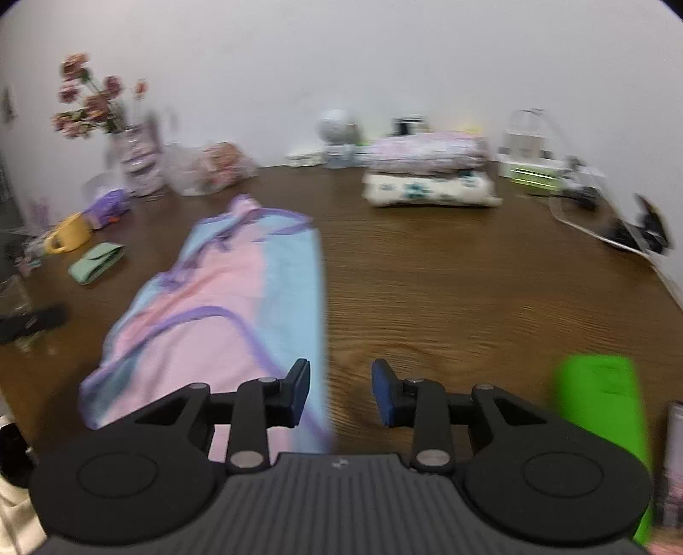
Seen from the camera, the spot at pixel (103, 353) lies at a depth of 11.5 inches.
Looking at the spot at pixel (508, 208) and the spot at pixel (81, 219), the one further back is the spot at pixel (81, 219).
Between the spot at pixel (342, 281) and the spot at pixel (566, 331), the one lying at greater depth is the spot at pixel (342, 281).
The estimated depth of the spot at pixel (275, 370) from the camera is 9.4 inches.
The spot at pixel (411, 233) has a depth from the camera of 15.3 inches.
